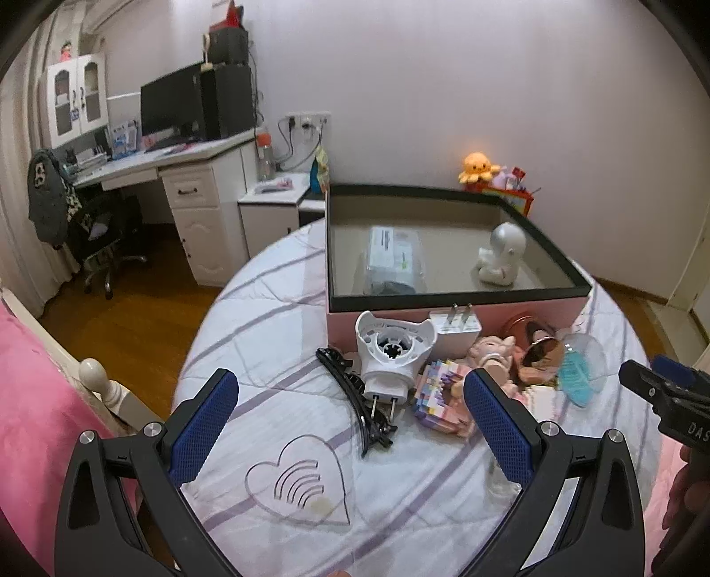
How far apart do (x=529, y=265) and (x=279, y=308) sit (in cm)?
32.6

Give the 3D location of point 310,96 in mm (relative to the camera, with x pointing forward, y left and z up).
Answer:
(1114, 191, 985)

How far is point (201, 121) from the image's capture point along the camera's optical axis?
0.937 metres

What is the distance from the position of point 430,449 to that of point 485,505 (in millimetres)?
59

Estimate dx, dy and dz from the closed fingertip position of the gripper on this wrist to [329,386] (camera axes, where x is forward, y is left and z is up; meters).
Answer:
(0.063, 0.013, -0.035)

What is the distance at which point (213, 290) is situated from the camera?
4.358 feet

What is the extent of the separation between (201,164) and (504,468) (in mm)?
1179

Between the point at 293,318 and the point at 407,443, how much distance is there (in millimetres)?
144

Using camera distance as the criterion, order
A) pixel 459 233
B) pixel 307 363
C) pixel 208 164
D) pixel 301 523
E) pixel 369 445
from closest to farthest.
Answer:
pixel 301 523, pixel 369 445, pixel 307 363, pixel 459 233, pixel 208 164

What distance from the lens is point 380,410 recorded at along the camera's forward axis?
172 mm

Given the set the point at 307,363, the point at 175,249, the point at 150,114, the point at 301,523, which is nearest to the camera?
the point at 301,523

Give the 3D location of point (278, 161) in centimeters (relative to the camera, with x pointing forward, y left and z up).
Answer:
(135.2, 38.3, 71.4)

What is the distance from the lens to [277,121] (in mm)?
1215

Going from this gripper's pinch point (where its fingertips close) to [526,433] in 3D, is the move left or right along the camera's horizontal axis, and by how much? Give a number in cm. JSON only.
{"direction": "right", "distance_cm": 5.3}

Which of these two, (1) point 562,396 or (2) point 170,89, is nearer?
(1) point 562,396

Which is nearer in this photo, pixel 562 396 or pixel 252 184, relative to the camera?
pixel 562 396

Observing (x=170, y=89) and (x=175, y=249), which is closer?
(x=170, y=89)

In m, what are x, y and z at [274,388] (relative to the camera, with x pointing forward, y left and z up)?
(0.188, 0.054, -0.071)

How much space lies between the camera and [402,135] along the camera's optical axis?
119.3 cm

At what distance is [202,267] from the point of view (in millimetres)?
1254

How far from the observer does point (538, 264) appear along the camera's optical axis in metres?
0.299

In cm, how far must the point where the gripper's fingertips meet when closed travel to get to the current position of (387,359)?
5.1

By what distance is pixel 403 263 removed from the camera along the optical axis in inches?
10.31

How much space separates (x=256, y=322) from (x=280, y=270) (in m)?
0.079

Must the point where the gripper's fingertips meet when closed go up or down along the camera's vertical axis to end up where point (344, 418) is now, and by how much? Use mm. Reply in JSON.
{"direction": "down", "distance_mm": 52}

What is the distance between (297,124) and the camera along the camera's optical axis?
3.976 feet

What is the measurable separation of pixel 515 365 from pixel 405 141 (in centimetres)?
132.0
